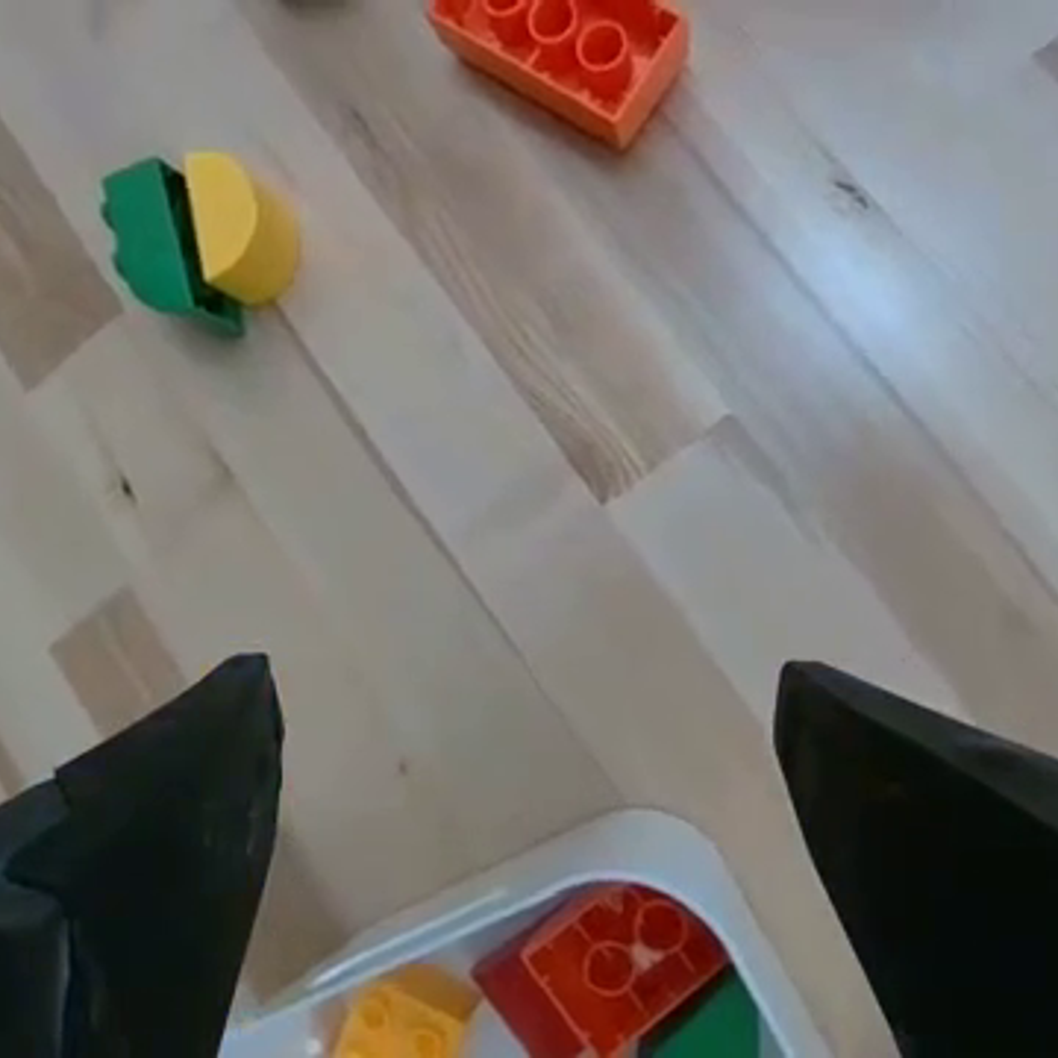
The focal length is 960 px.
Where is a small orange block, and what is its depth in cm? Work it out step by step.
Location: (407, 1000)
Edge pixels: (351, 1010), (471, 1010)
Apparent span = 471 - 351 = 120 px
Real span ≈ 3.4 cm
Depth = focal length × real span / apparent span = 960 × 3.4 / 120 = 27.2 cm
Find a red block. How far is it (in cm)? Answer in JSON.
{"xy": [583, 985], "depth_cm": 24.2}
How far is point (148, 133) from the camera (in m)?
0.31
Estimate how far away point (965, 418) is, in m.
0.24
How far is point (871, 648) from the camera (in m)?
0.25
